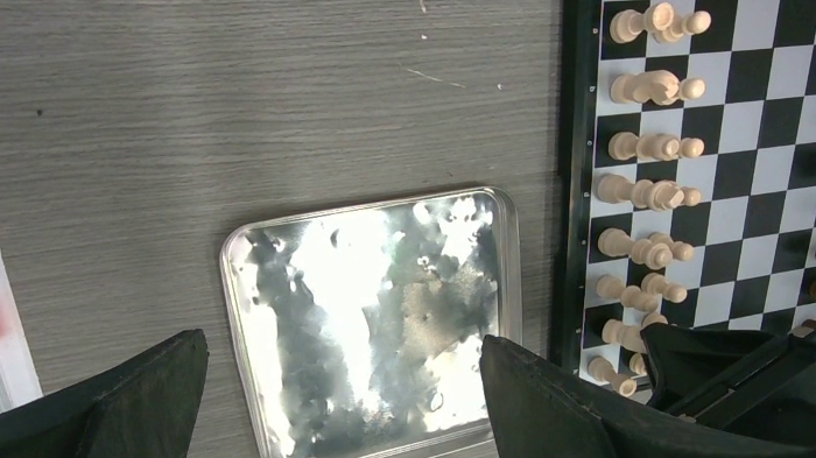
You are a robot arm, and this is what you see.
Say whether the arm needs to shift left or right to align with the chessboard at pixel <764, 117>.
right
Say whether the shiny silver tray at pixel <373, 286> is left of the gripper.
nope
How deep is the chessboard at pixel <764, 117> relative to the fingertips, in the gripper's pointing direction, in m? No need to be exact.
approx. 0.22 meters
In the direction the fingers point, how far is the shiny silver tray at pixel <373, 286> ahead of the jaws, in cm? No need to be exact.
approx. 12 centimeters
